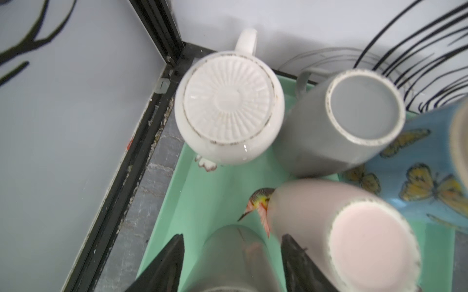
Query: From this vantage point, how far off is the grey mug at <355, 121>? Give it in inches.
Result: Around 4.2 in.
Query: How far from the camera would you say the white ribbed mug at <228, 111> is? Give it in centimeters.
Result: Around 12.7 cm.
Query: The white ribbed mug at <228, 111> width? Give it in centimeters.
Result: Around 8.7 cm.
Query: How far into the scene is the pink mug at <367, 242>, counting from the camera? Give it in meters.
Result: Around 0.092 m.
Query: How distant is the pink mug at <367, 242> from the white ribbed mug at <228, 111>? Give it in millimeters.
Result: Around 115 mm.
